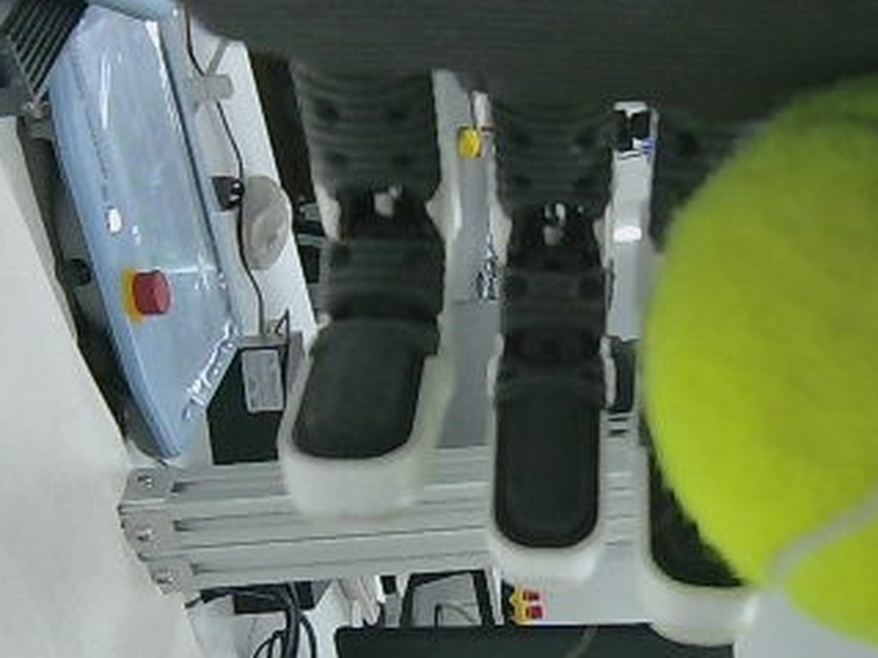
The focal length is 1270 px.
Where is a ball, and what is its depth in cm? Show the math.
Location: (796, 359)
Endpoints: (759, 130), (838, 627)
Span in the image = √((838 − 759)² + (627 − 130)²) = 503 px
Physical span ≈ 4.6 cm
Distance = focal length × physical span / span in the image = 1270 × 4.6 / 503 = 11.6 cm
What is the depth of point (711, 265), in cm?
11.2
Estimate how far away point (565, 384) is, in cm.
18.3
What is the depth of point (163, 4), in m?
0.721
